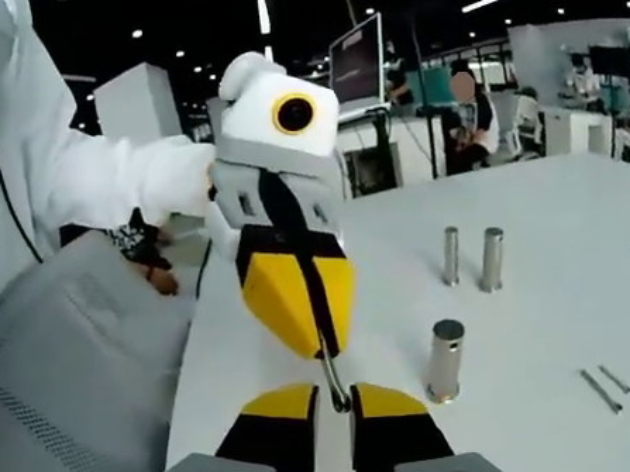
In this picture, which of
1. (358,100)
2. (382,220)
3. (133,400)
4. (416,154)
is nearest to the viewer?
(133,400)

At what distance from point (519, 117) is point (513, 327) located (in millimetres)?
3346

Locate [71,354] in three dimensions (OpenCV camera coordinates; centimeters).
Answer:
(-22.3, 10.3, 18.8)

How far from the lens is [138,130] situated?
12.362ft

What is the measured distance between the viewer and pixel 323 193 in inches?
7.86

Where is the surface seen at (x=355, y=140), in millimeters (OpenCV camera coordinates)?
(266, -632, 1890)

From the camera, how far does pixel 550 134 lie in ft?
7.59

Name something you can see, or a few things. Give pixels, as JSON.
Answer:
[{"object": "thin silver cotter pin", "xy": [334, 379]}]

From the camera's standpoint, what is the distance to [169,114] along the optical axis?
4.20 m

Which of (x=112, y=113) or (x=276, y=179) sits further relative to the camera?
(x=112, y=113)

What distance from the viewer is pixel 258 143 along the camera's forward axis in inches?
6.94

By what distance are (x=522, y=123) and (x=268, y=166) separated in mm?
3473

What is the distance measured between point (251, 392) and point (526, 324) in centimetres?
24.4

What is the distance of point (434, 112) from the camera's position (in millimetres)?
1662

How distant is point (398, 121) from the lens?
2.02 meters

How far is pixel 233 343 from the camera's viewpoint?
0.28 meters

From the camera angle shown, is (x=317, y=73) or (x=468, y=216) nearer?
(x=468, y=216)

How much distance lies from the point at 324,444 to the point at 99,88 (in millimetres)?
5308
